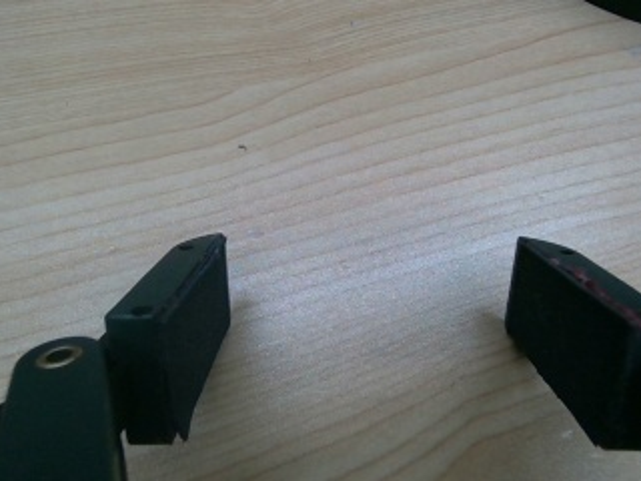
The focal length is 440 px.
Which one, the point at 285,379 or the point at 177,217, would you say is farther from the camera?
the point at 177,217

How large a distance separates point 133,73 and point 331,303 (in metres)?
0.109

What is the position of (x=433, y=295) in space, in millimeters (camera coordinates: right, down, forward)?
(30, 14, 113)

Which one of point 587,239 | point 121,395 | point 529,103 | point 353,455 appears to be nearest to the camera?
point 121,395

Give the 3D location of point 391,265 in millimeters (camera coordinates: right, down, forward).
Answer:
(19, 7, 117)

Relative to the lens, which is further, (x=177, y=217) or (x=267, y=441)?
(x=177, y=217)

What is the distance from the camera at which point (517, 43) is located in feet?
0.524

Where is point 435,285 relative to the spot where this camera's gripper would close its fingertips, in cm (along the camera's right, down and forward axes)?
(1.9, 0.4, 0.1)

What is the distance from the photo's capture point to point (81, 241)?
12.1cm

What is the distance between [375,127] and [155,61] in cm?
8.3

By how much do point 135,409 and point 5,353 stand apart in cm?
6.2

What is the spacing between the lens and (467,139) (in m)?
0.138

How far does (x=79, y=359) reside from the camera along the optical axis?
6.1 centimetres

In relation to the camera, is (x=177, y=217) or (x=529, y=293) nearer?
(x=529, y=293)

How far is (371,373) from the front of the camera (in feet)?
0.341

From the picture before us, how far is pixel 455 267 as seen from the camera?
117 millimetres

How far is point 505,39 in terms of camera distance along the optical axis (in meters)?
0.161

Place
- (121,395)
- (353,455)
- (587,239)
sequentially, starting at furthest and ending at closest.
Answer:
(587,239) → (353,455) → (121,395)

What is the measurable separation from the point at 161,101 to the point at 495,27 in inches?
4.98

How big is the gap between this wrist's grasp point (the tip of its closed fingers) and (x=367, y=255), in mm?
7

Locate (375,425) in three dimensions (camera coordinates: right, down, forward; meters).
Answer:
(0.013, 0.042, 0.099)

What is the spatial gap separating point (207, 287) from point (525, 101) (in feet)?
0.409

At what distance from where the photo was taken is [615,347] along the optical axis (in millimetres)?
64

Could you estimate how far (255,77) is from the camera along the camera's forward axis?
0.496 ft

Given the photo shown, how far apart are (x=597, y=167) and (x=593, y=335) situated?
0.085 m

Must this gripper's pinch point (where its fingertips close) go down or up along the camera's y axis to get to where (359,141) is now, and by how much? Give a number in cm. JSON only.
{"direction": "up", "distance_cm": 3.9}

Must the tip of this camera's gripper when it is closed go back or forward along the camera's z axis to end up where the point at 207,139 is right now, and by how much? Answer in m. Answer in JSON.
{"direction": "forward", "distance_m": 0.025}
